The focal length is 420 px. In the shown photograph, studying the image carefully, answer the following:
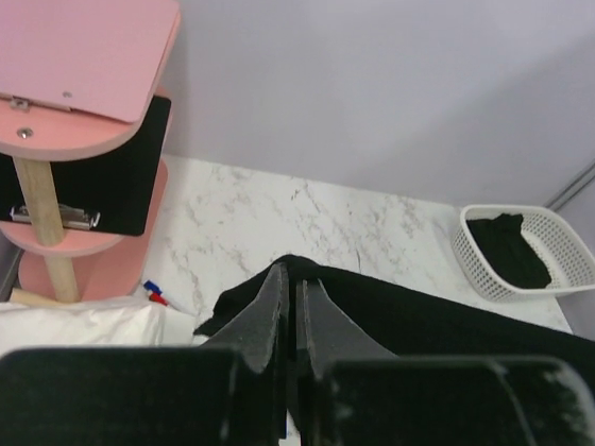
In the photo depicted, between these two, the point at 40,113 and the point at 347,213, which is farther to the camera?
the point at 347,213

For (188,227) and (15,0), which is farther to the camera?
(188,227)

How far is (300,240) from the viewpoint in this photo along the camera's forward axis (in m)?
0.877

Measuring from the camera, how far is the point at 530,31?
0.740 m

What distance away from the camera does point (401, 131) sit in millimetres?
902

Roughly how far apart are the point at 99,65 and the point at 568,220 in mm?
1126

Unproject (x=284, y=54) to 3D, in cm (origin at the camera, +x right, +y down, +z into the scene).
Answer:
(-2.4, -30.7, 75.4)

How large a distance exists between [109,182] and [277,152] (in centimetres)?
42.7

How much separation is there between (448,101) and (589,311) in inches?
24.19

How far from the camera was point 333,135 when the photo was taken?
905 millimetres

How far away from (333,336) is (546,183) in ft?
3.799

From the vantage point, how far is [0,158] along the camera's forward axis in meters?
0.543

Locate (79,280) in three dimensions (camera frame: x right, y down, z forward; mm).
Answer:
(-344, 91, 654)

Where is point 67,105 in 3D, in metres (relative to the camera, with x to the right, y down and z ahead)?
(-0.230, -0.117, 0.412)

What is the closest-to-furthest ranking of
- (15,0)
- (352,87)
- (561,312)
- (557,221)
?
(15,0)
(352,87)
(561,312)
(557,221)

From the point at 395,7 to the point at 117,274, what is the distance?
0.643m

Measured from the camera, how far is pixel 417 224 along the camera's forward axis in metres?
1.017

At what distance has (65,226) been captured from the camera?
1.702ft

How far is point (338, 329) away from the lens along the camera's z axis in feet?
0.301

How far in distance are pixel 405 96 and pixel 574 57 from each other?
32.3cm

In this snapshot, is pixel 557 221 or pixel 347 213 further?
pixel 557 221

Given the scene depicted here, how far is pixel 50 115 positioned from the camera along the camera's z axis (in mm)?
409

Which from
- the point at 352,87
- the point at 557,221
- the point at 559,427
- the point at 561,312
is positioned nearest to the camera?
the point at 559,427
